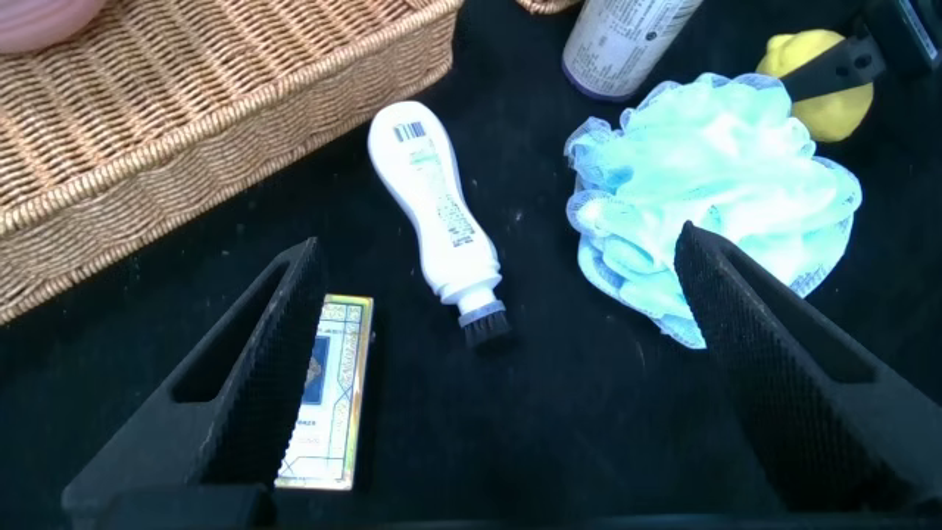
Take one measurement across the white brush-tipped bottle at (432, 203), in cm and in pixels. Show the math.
Actual size ≈ 14.7 cm
Edges: (392, 104), (488, 339)
Size in the image = sqrt((488 - 392)^2 + (339 - 104)^2) = 254 px
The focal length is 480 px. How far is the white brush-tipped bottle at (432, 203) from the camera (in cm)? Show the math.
Depth = focal length * actual size / size in the image = 480 * 14.7 / 254 = 27.8 cm
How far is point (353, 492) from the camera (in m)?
0.24
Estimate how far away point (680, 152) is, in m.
0.23
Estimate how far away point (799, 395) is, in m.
0.08
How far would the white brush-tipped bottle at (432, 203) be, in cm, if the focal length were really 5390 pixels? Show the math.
Depth = focal length * actual size / size in the image = 5390 * 14.7 / 254 = 311.9 cm
